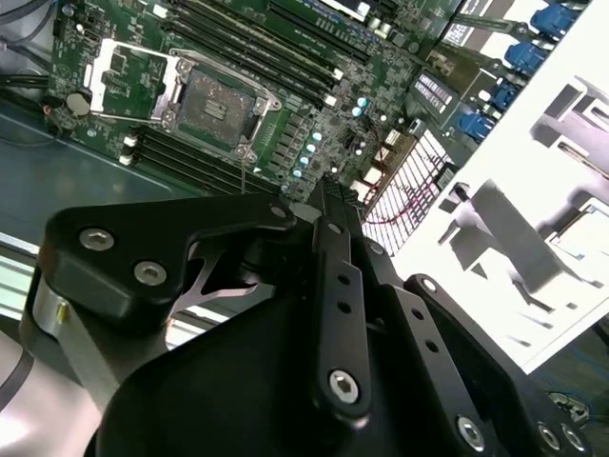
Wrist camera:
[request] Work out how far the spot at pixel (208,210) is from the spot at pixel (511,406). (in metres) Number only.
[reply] 0.084
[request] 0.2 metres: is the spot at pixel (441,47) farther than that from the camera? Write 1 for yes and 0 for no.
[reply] 1
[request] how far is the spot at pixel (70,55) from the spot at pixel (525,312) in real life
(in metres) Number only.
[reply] 0.572
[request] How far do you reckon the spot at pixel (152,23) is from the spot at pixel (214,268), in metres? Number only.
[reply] 0.285
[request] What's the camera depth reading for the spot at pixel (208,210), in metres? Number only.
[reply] 0.099
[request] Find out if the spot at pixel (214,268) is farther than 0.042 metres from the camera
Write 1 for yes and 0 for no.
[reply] 1
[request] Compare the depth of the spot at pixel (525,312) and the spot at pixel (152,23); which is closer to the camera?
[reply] spot at pixel (152,23)
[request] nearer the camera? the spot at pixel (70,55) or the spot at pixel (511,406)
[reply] spot at pixel (511,406)
